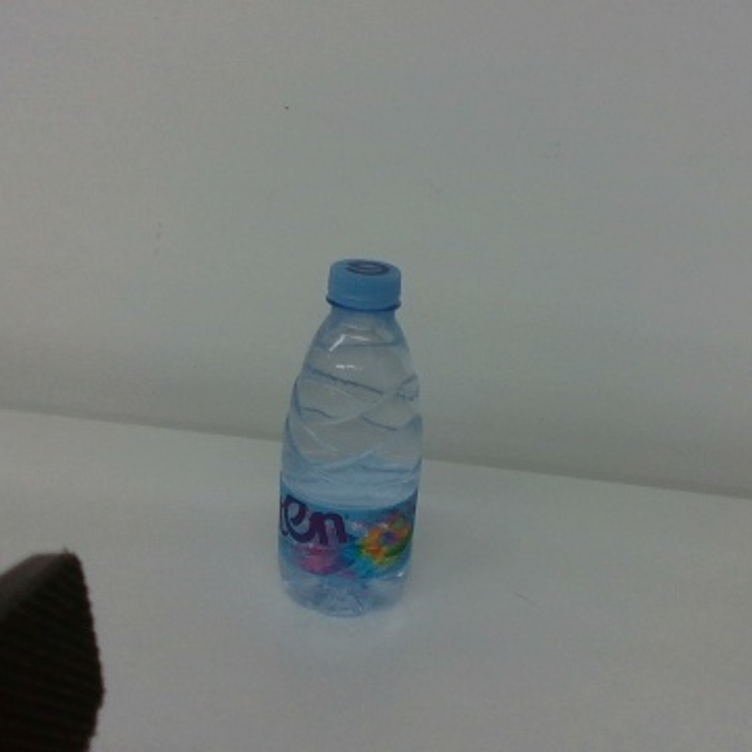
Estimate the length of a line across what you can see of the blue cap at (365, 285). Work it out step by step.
Actual span ≈ 3.0 cm
Edges: (329, 285), (400, 285)
Span in pixels = 400 - 329 = 71 px
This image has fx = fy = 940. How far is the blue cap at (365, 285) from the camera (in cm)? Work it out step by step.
Depth = focal length * actual span / span in pixels = 940 * 3.0 / 71 = 39.7 cm
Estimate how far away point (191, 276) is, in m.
0.635
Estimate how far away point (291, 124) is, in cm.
59.1
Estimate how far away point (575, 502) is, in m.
0.579
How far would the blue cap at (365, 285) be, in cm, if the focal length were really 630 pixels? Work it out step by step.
Depth = focal length * actual span / span in pixels = 630 * 3.0 / 71 = 26.6 cm
